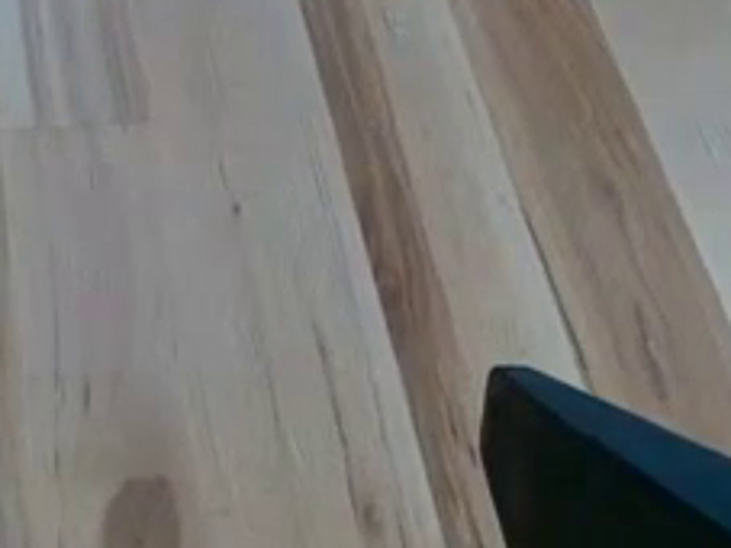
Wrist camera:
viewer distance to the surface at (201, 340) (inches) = 9.6
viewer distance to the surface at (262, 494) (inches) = 9.1
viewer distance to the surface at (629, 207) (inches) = 11.6
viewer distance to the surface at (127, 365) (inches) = 9.3
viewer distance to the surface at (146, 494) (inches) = 8.9
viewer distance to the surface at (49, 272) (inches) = 9.5
